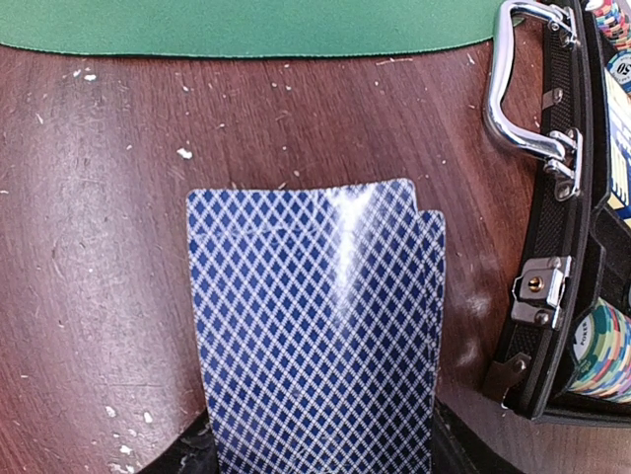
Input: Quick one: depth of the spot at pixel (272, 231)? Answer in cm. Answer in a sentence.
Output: The spot at pixel (272, 231) is at a depth of 8.1 centimeters.
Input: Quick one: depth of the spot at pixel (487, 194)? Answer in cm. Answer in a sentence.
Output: The spot at pixel (487, 194) is at a depth of 12.6 centimeters.
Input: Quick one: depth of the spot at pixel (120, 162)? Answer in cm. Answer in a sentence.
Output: The spot at pixel (120, 162) is at a depth of 9.3 centimeters.
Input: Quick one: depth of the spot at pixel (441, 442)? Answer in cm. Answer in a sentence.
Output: The spot at pixel (441, 442) is at a depth of 7.1 centimeters.
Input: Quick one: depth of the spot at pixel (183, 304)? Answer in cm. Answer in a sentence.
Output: The spot at pixel (183, 304) is at a depth of 9.5 centimeters.
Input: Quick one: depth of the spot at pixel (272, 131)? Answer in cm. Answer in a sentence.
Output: The spot at pixel (272, 131) is at a depth of 10.6 centimeters.
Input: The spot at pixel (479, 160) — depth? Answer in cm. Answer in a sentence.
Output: The distance between the lens and the spot at pixel (479, 160) is 12.6 centimeters.
